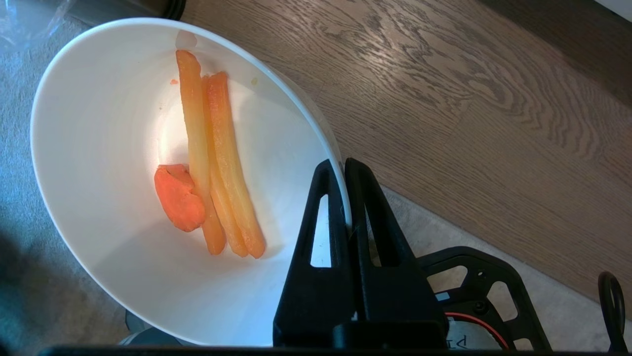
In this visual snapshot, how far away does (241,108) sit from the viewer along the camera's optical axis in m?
0.137

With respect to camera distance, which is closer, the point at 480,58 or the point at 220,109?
the point at 220,109

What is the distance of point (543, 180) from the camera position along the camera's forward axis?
74.0 cm

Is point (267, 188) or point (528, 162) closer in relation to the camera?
point (267, 188)

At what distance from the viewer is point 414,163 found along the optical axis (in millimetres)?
746

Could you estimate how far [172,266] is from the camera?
0.490 feet

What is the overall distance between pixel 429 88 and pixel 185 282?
67.9cm

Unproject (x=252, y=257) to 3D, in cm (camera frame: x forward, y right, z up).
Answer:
(15.8, -3.3, -3.9)

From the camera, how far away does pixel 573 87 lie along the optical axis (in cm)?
68.2

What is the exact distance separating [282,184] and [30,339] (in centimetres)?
126.4

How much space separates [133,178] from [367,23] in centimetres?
64.7

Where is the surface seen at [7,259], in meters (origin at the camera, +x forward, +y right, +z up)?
(0.877, -0.872, -0.224)

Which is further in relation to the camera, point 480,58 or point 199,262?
point 480,58

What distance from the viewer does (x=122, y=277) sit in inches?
5.39

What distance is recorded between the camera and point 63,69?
0.103 meters

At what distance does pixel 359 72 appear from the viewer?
698 millimetres

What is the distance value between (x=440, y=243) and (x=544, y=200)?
10.38 inches

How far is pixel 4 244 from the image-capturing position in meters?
0.866

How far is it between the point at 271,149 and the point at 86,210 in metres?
0.082

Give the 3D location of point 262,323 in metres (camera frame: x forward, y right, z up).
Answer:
(0.137, -0.024, -0.063)

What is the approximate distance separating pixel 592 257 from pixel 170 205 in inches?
39.62
